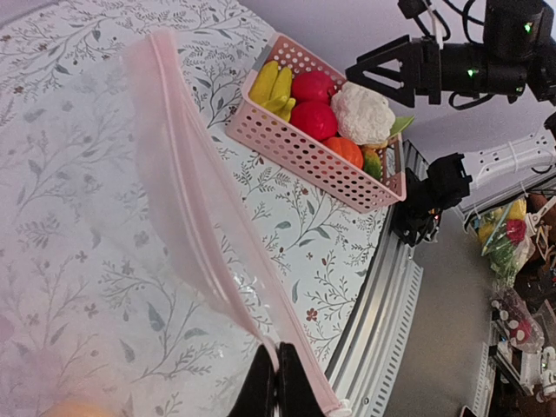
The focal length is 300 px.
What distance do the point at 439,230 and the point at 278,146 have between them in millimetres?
461

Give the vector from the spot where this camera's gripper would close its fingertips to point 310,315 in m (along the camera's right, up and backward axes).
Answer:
(0.045, -0.091, -0.267)

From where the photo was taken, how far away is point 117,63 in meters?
0.36

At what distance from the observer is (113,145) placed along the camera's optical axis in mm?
315

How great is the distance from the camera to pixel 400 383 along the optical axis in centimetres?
38.8

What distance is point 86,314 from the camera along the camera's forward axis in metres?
0.23

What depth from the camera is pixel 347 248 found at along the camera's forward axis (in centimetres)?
44.1

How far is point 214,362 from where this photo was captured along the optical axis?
278 mm

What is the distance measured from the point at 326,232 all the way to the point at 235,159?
0.551 ft

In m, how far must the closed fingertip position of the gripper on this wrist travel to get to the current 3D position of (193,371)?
0.22

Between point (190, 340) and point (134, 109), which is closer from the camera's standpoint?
point (190, 340)

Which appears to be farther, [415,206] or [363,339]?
[415,206]

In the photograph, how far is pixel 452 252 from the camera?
61.9 cm

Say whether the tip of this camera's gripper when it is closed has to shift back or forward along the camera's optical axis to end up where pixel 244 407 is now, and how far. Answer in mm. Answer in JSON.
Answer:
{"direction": "back", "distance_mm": 35}

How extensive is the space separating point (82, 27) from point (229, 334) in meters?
0.50

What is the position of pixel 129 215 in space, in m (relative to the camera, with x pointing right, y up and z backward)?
(-0.158, -0.013, -0.296)

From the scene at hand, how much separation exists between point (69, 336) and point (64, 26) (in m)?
0.45

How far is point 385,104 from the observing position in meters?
0.44

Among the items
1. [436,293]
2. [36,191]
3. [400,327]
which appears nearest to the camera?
[36,191]

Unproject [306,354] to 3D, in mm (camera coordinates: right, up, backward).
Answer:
(37, -180, -325)

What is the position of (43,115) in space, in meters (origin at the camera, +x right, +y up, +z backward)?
(-0.284, 0.108, -0.276)

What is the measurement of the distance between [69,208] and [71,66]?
0.22 meters

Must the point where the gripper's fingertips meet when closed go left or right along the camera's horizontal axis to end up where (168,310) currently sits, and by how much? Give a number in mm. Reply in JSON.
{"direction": "left", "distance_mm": 110}

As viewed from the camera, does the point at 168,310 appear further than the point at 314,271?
No

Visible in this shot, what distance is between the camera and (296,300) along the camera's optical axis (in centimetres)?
36.0

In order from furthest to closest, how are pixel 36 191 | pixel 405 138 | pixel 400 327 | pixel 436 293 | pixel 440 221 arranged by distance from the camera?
pixel 405 138, pixel 440 221, pixel 436 293, pixel 400 327, pixel 36 191

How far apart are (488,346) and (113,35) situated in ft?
3.49
